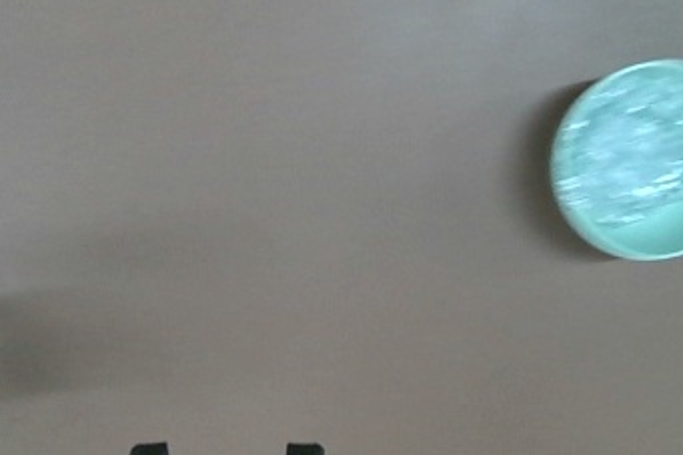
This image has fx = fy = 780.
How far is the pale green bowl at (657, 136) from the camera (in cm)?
54.0
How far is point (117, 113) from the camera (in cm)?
57.4
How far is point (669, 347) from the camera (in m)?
0.593
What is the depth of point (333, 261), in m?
0.586
